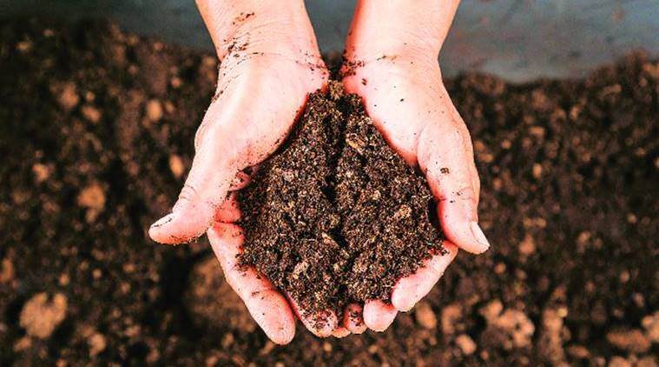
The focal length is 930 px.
Query: Is the breadth of the dry dirt clod at (42,314) smaller than 3.1 centimeters? Return a boolean.
Result: false
Query: Guess how far the dry dirt clod at (42,314) is from the lens. Tell me briefly.
Result: Close to 73.4 centimeters.
